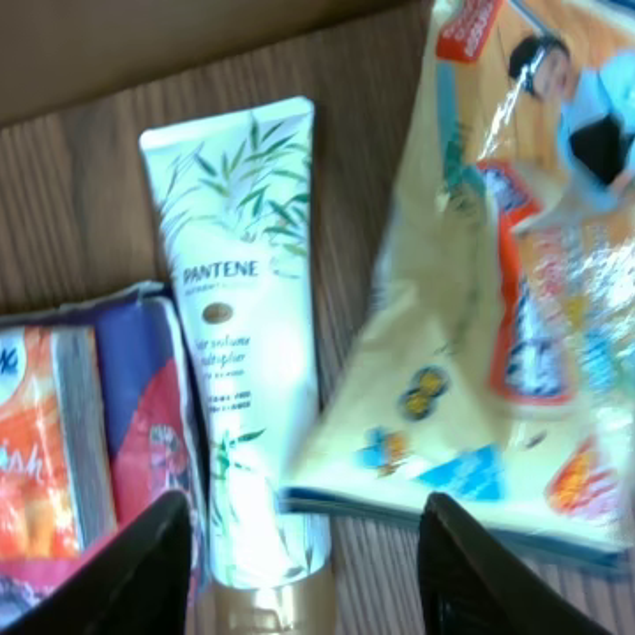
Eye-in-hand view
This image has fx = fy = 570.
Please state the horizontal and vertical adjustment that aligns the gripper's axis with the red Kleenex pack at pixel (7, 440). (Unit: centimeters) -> It's 10.0 centimeters left and 4.8 centimeters down.
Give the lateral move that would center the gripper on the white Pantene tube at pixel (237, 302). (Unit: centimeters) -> Looks like 2.5 centimeters left.
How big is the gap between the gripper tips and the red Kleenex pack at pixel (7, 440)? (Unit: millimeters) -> My estimate: 140 millimeters.
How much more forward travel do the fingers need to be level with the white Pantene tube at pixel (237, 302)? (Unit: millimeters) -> Looks like 125 millimeters.
